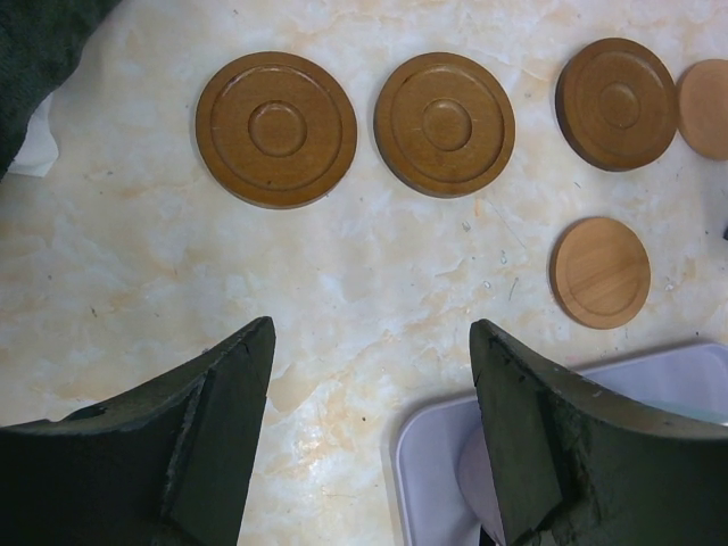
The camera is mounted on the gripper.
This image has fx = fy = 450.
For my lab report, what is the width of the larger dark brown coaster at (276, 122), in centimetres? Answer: 10.9 cm
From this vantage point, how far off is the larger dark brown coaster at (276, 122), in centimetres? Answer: 30.9 cm
